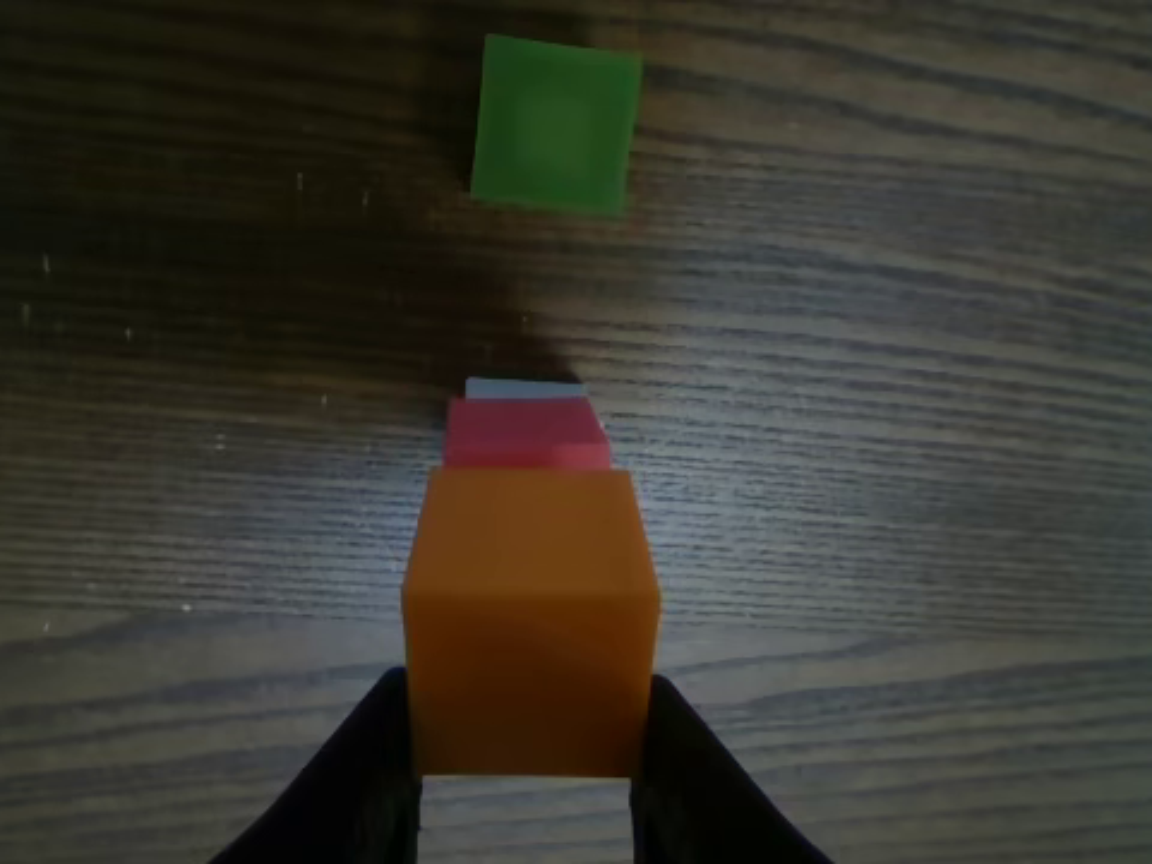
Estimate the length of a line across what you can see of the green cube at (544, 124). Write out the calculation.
Real size ≈ 2.6 cm
Opposite edges: (477, 116), (632, 135)
Size in the image = √((632 - 477)² + (135 - 116)²) = 156 px
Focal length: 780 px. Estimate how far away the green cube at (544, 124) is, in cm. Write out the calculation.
Depth = focal length × real size / size in the image = 780 × 2.6 / 156 = 13.0 cm
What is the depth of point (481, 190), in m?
0.13
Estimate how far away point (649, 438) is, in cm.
17.6
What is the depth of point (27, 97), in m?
0.15
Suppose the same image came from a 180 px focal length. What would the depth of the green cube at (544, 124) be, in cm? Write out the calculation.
Depth = focal length × real size / size in the image = 180 × 2.6 / 156 = 3.0 cm
